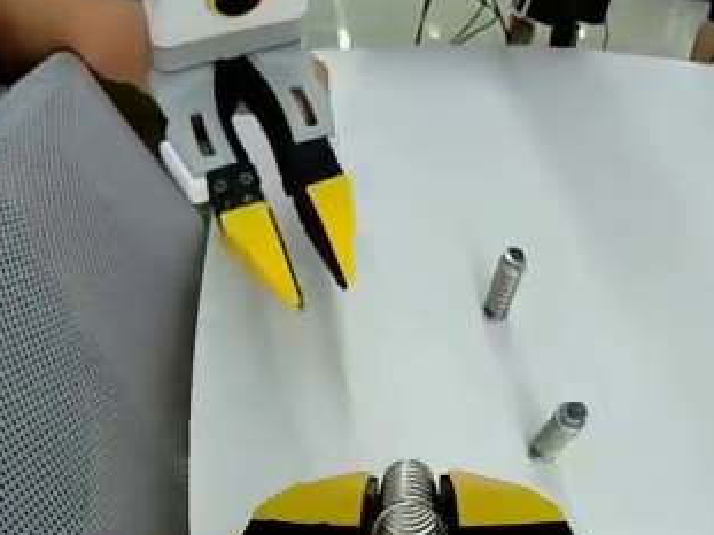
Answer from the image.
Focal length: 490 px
| Euclidean distance the spot at pixel (494, 109) to the spot at pixel (653, 494) (centimeters) | 38.1 |
| distance to the spot at pixel (536, 111) minus distance to the spot at pixel (191, 171) (centimeters) | 25.6 |
| estimated 3D distance, the spot at pixel (265, 184) to the spot at pixel (648, 132) (centimeters) | 39.9 |
| the spot at pixel (494, 109) camera depth (centimeters) | 46.0 |
| depth of the spot at pixel (653, 494) (centimeters) | 21.4 |
